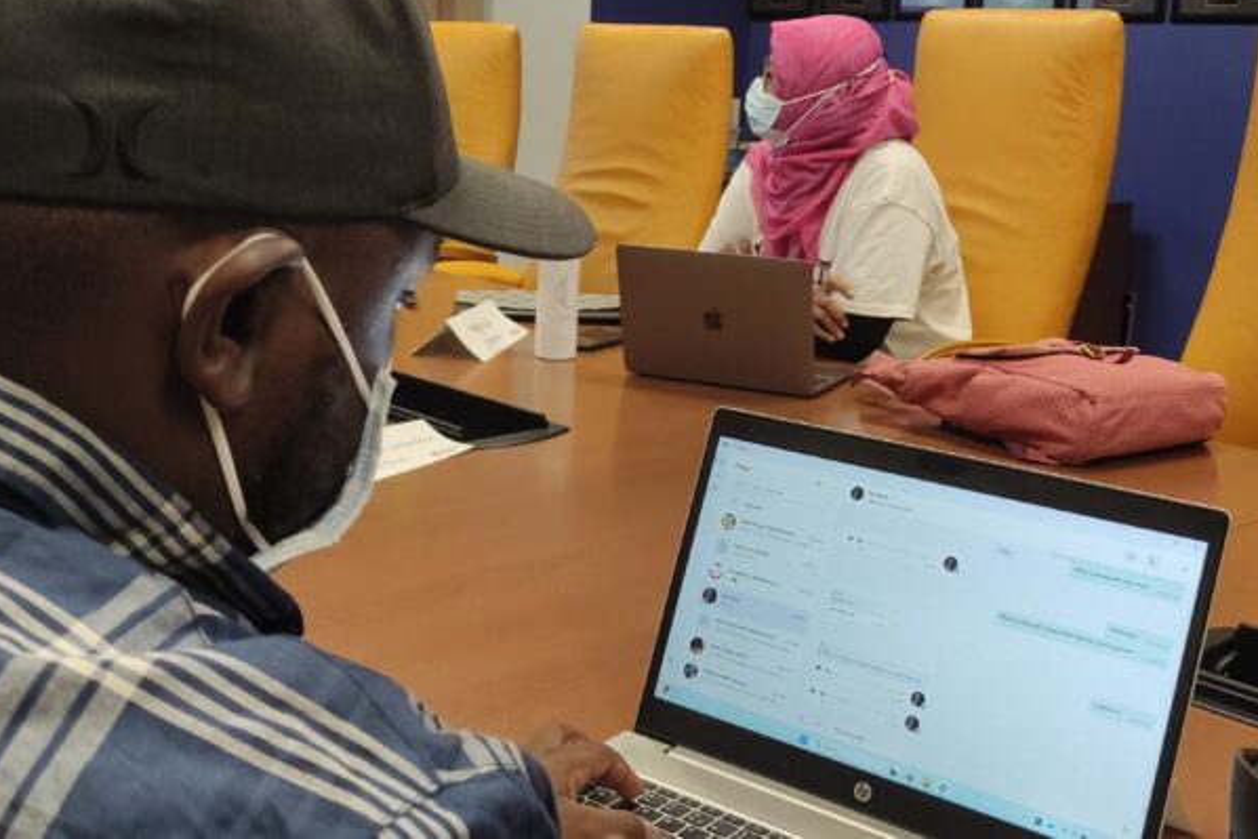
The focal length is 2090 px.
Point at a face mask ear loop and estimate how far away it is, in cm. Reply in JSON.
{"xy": [209, 408], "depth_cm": 88.2}
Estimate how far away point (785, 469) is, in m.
1.131
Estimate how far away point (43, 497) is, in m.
0.851
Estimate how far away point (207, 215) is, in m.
0.861
